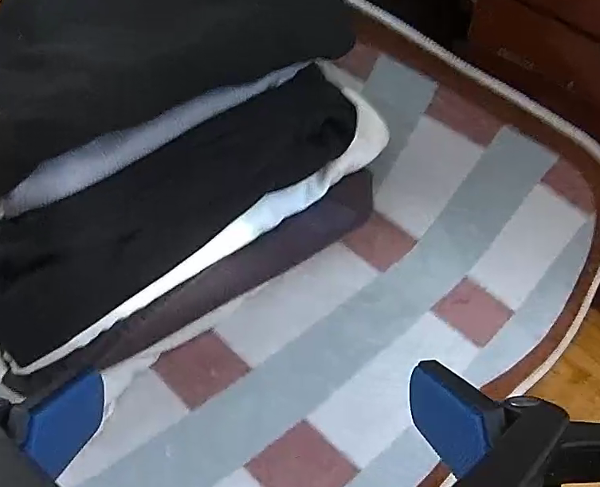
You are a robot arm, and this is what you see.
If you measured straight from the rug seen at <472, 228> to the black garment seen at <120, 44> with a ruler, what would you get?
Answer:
The segment joining the rug seen at <472, 228> and the black garment seen at <120, 44> has a length of 36.4 cm.
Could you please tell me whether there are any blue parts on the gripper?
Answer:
Yes, the gripper's fingers have blue parts.
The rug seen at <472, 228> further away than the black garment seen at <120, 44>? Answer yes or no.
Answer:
yes
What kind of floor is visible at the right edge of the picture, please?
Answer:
A wooden floor
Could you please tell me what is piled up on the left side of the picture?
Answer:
A stack of folded fabric items
